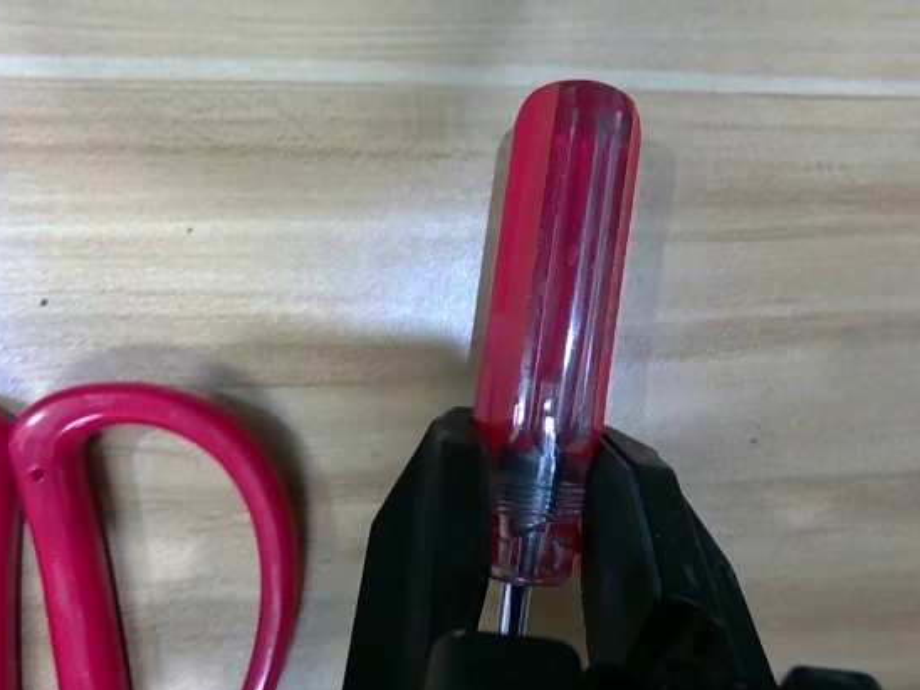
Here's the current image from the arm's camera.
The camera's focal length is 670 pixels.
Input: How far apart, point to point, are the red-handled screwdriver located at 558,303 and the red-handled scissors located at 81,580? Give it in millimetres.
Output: about 91 mm
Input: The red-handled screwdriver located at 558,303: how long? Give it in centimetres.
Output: about 8 cm
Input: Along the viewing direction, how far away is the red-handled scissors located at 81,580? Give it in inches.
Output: about 4 in
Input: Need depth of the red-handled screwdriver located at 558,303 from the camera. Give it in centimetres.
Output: about 10 cm
